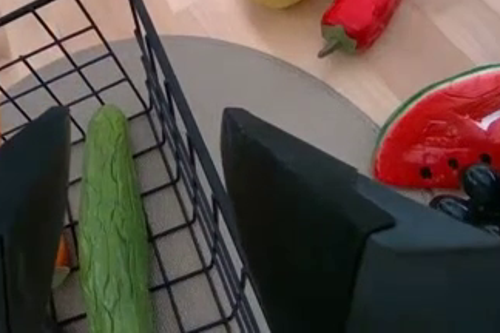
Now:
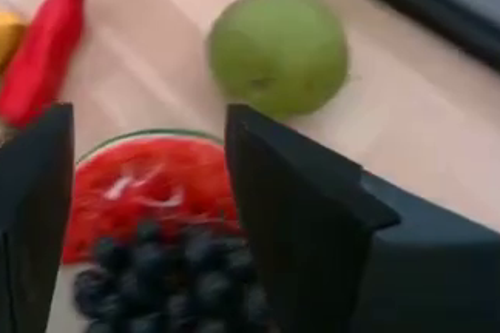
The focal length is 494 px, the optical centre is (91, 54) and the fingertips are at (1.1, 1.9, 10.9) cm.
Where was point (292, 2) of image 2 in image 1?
out of view
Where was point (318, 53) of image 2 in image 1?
out of view
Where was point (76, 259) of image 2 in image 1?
[426, 185]
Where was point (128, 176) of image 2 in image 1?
out of view
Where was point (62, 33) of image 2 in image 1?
out of view
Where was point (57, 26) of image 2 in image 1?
out of view
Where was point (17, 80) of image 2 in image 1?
out of view
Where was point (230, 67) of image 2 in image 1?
out of view
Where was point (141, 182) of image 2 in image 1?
out of view
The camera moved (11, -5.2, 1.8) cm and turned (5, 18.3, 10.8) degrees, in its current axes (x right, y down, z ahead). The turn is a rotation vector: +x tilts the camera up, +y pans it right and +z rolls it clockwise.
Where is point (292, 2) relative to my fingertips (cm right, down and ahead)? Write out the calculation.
Same point in image 1: out of view, so can't triangulate
Estimated depth ≈ 28.8 cm
Right of the camera = (x - centre x) × depth / focal length = (292 - 91) × 28.8 / 494 = 11.7 cm
Down from the camera = (y - centre y) × depth / focal length = (2 - 54) × 28.8 / 494 = -3.0 cm
Offset = (right, down, depth) - fingertips = (11.7, -3.0, 28.8) - (1.1, 1.9, 10.9) = (10.6, -4.9, 17.9) cm
Between the fingers? no
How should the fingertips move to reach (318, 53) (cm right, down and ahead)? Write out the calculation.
Same point in image 1: out of view, so can't triangulate
Estimated depth ≈ 27.6 cm
Right of the camera = (x - centre x) × depth / focal length = (318 - 91) × 27.6 / 494 = 12.7 cm
Down from the camera = (y - centre y) × depth / focal length = (53 - 54) × 27.6 / 494 = -0.1 cm
Offset = (right, down, depth) - fingertips = (12.7, -0.1, 27.6) - (1.1, 1.9, 10.9) = (11.6, -2.0, 16.7) cm
Between the fingers? no
